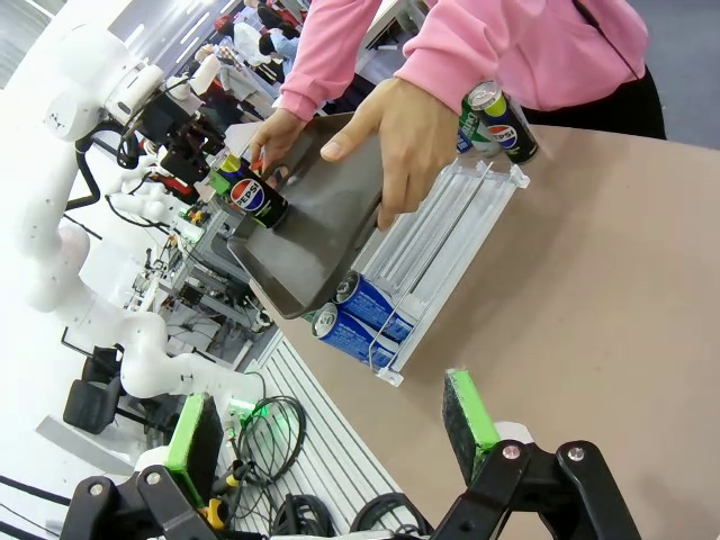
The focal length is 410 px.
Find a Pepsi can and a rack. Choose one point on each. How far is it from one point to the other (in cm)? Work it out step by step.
Pepsi can: at (358, 297), depth ~ 53.5 cm
Rack: at (419, 263), depth ~ 67.7 cm
Difference in the image plane ~ 11.2 cm
Depth difference = 67.7 - 53.5 = 14.2 cm
Straight-line distance = sqrt(difference in the image plane**2 + depth difference**2) = sqrt(11.2**2 + 14.2**2) = 18.1 cm
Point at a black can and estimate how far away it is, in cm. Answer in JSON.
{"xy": [509, 128], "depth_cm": 56.7}
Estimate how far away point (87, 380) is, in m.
2.957
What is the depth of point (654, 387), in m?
0.331
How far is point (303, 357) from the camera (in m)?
0.789
